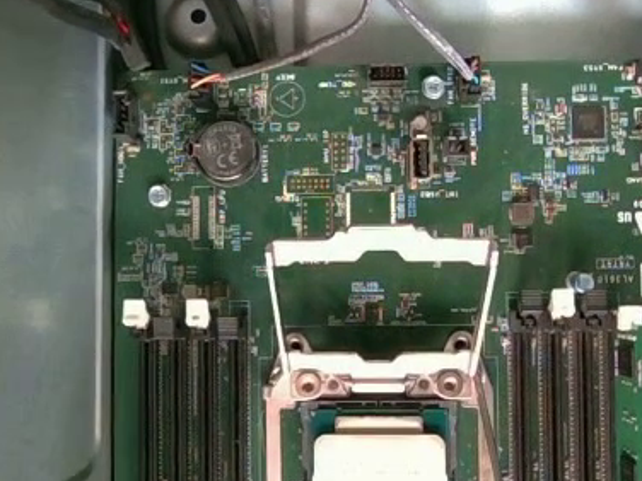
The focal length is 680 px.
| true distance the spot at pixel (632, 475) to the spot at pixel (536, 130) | 11.4 centimetres |
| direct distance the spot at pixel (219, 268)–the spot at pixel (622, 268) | 13.6 centimetres |
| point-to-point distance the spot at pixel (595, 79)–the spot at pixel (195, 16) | 14.6 centimetres |
